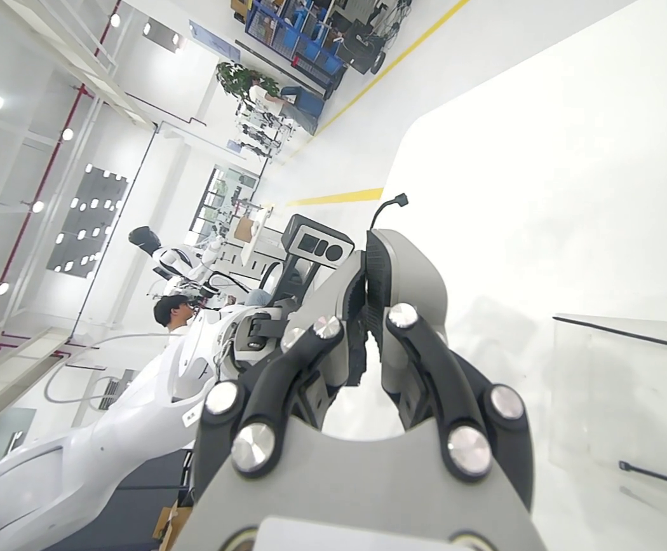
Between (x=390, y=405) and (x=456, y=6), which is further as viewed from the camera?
(x=456, y=6)

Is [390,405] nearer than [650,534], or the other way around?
[650,534]

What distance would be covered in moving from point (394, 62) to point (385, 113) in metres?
0.74

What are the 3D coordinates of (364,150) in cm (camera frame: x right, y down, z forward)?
(31.8, -124.6, 267.9)

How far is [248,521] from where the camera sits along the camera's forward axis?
5.4 centimetres

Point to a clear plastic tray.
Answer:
[575,391]

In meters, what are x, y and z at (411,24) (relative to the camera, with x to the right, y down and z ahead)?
(0.800, -2.557, 2.557)

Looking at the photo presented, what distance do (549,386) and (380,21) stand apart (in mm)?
4431

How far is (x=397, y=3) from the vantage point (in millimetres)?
2854

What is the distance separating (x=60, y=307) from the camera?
18.500 ft

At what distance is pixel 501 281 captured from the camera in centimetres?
26.9

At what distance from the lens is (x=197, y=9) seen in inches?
144.67

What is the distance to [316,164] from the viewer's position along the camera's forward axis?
412.5 centimetres

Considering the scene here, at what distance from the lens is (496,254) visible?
284 millimetres

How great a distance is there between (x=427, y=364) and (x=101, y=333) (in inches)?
281.76

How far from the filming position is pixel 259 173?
5818 millimetres

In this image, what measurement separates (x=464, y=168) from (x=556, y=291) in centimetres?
22.3

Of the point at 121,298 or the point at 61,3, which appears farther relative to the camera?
the point at 121,298

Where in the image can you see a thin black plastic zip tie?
[380,207]
